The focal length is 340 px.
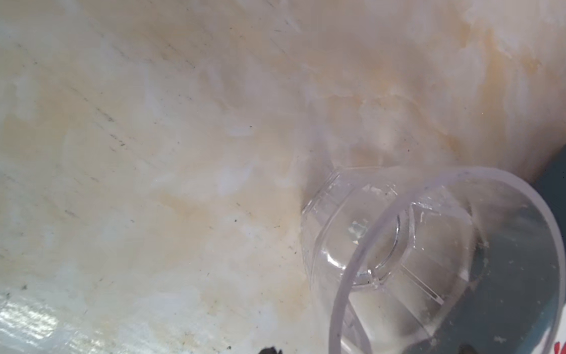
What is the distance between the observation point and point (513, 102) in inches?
7.12

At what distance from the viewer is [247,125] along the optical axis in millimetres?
163

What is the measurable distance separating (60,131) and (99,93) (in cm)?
1.9

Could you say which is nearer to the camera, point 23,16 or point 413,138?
point 23,16

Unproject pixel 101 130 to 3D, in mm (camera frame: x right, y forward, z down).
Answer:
(-69, 156, -18)

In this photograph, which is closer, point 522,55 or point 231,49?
point 231,49

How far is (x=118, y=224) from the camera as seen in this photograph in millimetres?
161

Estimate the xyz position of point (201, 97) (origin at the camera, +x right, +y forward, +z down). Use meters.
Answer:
(-0.033, 0.159, -0.032)

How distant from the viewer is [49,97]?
15.2 centimetres

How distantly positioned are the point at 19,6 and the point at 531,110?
252mm

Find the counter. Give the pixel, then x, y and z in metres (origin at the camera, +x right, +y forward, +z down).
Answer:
(137, 96), at (-0.056, 0.156, -0.031)

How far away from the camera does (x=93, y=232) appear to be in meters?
0.16

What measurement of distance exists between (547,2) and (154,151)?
23.3 cm

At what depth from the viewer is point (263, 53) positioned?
16.0cm

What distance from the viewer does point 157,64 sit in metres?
0.15

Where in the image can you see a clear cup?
(398,264)

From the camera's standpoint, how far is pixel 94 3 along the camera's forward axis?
149mm
